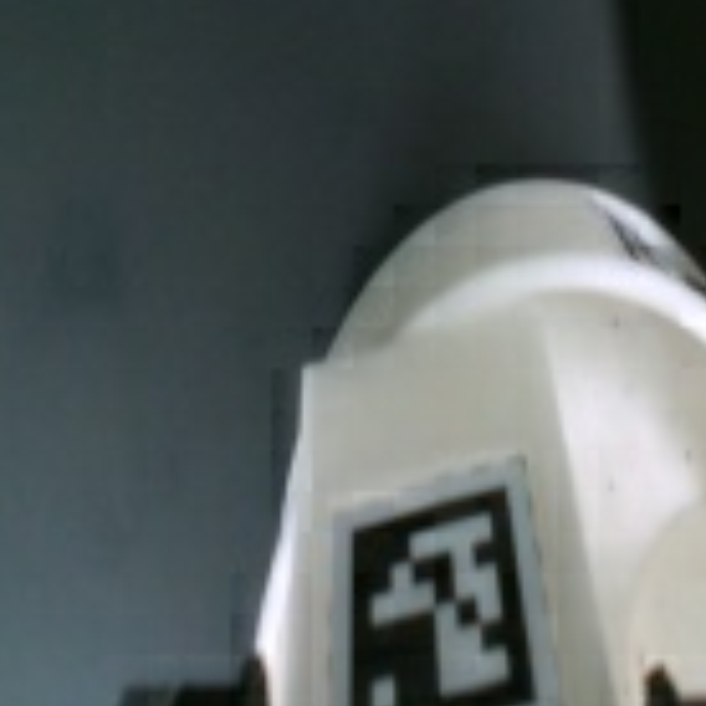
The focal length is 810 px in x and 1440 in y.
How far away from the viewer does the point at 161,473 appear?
6.40 inches

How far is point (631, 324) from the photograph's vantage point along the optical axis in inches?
5.64

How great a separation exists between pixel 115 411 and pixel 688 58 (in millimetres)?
113

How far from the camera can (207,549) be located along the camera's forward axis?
0.165 meters

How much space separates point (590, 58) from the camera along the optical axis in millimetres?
141

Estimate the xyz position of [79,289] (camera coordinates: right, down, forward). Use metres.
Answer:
(-0.052, -0.007, 0.157)

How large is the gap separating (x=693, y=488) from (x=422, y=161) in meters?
0.062

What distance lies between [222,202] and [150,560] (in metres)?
0.045

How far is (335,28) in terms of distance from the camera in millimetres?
144

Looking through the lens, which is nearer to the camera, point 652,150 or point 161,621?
point 652,150

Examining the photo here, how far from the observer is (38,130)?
0.497ft

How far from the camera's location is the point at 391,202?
0.488 ft

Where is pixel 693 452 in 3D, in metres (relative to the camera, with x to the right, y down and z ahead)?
(0.063, 0.010, 0.147)

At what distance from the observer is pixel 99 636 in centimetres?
17.1

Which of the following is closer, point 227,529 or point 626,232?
point 626,232

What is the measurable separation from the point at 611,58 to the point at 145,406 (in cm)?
9.5

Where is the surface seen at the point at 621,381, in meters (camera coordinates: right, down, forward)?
(0.049, 0.003, 0.145)

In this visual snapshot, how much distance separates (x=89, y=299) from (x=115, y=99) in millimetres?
23

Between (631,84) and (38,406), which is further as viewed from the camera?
(38,406)

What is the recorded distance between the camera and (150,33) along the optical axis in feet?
0.480

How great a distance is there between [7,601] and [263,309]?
2.54 inches
